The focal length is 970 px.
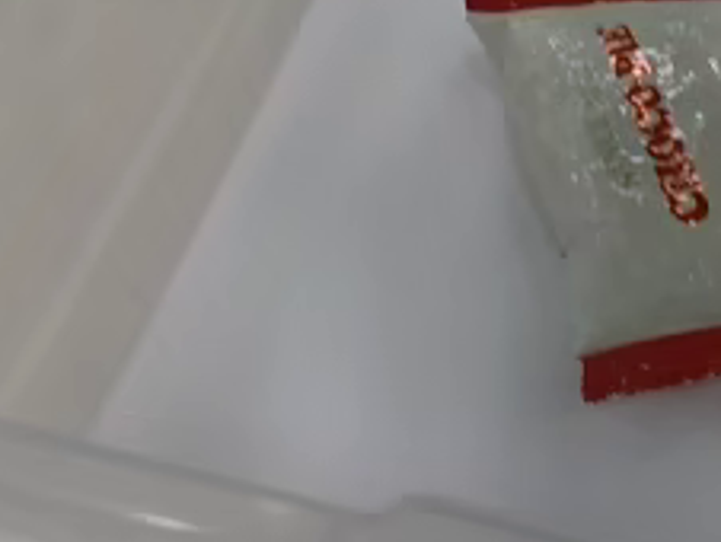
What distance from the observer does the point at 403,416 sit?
0.663 ft

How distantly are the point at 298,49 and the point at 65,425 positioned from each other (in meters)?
0.116

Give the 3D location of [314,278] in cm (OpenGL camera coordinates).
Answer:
(-1.1, -0.2, -22.2)

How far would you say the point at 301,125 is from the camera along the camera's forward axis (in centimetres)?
24.8

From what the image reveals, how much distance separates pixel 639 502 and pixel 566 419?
22 millimetres

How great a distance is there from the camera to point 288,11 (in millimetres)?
269

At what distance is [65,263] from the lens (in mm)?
231

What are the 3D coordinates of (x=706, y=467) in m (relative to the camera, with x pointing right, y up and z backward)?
(0.070, -0.040, -0.192)

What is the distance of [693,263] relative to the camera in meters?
0.187

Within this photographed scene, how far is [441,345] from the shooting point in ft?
0.690

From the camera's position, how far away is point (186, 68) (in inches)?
10.07

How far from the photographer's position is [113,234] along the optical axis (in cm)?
23.5

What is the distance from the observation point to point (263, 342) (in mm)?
214

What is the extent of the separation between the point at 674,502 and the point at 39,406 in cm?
13.5

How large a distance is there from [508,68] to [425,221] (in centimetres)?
4.1

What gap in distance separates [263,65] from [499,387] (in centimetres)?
11.2

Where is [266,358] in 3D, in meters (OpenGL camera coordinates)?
(-0.020, -0.019, -0.212)
